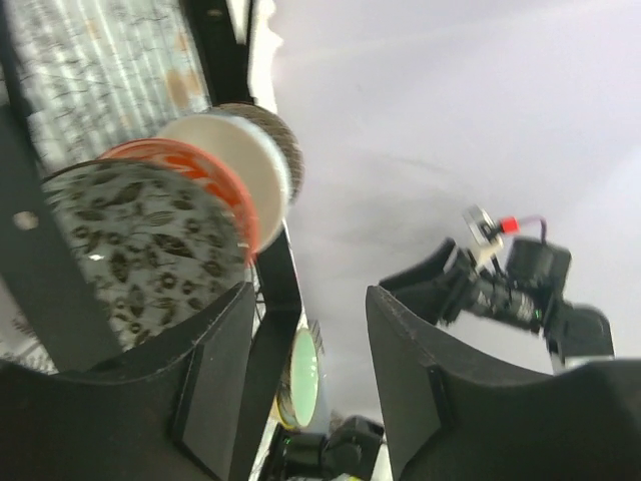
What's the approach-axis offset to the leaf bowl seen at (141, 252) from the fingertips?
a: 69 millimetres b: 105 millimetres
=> a
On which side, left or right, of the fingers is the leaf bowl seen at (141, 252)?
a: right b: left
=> b
